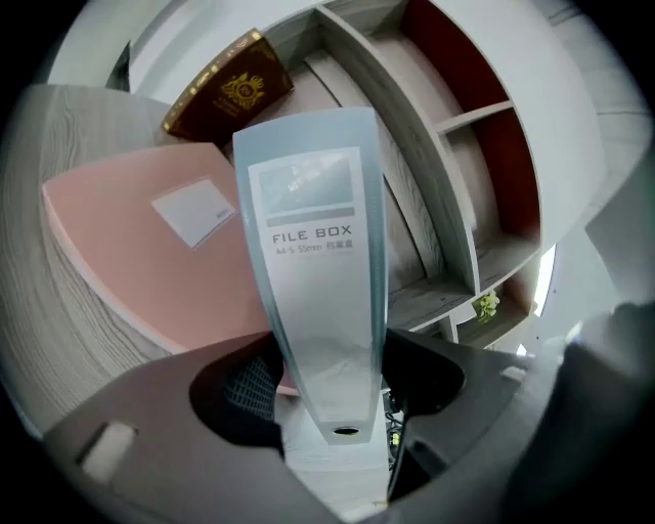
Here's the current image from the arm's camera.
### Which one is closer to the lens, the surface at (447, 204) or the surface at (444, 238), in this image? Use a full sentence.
Between the surface at (447, 204) and the surface at (444, 238), the one more in the foreground is the surface at (447, 204).

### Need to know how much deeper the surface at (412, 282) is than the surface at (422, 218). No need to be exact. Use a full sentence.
The extra depth of the surface at (412, 282) over the surface at (422, 218) is 8 centimeters.

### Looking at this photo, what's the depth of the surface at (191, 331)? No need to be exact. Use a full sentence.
The estimated depth of the surface at (191, 331) from the camera is 8 centimeters.

